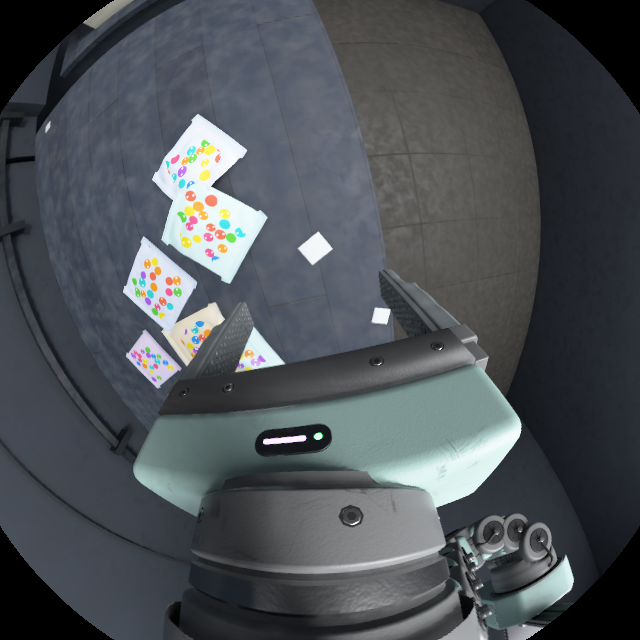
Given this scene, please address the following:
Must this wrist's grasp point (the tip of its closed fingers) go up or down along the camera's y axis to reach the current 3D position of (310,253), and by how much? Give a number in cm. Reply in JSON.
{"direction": "up", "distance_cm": 10.3}

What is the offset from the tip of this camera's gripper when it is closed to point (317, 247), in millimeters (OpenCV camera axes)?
(1, -113, 212)

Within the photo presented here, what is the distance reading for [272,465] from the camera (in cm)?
4.3

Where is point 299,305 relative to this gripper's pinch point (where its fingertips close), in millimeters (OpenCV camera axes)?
(-35, -11, 267)

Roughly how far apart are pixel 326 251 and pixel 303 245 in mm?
43

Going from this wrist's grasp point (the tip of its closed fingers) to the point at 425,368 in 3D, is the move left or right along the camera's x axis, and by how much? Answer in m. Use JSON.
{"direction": "right", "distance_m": 0.036}

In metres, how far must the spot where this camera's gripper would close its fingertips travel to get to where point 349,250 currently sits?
0.251

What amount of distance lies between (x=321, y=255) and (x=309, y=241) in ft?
0.111

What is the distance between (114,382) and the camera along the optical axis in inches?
22.44

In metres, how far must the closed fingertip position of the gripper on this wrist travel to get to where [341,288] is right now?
0.260

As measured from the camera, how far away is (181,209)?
1.108 feet

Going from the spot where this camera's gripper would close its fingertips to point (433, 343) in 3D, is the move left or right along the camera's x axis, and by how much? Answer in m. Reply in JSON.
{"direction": "right", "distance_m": 0.042}

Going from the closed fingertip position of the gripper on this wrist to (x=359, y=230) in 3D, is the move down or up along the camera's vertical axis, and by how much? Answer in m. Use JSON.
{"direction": "up", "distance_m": 0.143}

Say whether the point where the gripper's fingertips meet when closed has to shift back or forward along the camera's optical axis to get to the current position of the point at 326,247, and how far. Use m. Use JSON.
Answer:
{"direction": "forward", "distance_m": 0.213}

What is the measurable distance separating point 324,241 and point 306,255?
0.136 ft

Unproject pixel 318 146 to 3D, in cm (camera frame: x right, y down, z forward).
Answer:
(-0.3, -29.7, 31.5)

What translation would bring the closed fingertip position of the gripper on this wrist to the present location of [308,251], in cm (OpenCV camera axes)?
(-1.5, -10.6, 21.5)

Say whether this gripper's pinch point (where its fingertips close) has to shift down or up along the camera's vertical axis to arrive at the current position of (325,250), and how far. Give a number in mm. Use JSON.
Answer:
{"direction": "up", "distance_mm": 108}

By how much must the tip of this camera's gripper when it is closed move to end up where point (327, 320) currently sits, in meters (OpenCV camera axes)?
(0.021, 0.018, 0.283)

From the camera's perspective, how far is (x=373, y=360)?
69 mm
